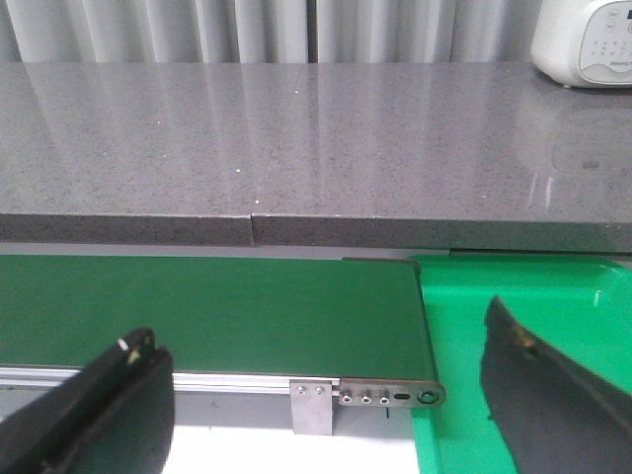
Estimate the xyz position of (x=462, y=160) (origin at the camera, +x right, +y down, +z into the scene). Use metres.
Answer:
(0.198, -0.086, 0.645)

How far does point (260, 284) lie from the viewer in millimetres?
472

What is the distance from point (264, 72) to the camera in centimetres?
102.6

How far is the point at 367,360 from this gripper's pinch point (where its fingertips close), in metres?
0.291

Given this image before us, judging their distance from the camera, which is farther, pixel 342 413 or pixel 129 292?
pixel 129 292

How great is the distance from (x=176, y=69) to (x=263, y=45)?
7.84 inches

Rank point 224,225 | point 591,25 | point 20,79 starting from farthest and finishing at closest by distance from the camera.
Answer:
point 20,79 → point 591,25 → point 224,225

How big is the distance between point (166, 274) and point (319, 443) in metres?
0.218

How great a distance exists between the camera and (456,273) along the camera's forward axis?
1.838 feet

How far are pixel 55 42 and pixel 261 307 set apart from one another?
3.236 feet

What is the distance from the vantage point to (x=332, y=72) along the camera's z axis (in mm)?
1018

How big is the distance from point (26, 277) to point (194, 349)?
21.0cm

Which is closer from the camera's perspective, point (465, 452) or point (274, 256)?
point (465, 452)

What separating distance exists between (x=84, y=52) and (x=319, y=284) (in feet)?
3.169

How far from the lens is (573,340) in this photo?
50.1cm

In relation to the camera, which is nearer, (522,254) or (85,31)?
(522,254)

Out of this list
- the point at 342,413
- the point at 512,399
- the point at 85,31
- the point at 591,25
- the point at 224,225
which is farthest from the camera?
the point at 85,31

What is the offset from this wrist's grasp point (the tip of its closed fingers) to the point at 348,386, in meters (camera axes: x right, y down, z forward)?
(0.024, 0.093, 0.261)

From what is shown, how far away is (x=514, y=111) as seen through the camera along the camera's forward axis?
793 millimetres

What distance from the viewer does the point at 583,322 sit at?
1.712 ft

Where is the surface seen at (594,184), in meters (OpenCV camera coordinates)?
(0.334, -0.049, 0.581)

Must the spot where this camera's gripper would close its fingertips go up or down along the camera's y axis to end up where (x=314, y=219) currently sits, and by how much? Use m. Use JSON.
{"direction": "up", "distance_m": 0.038}

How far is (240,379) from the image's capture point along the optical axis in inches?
15.17

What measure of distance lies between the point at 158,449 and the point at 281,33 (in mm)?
1073

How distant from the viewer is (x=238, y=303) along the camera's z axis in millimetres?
451

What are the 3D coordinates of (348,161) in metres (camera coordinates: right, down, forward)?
(0.047, -0.086, 0.650)

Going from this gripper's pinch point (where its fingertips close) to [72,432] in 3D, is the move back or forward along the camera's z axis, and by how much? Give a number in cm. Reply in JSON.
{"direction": "back", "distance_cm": 4.1}
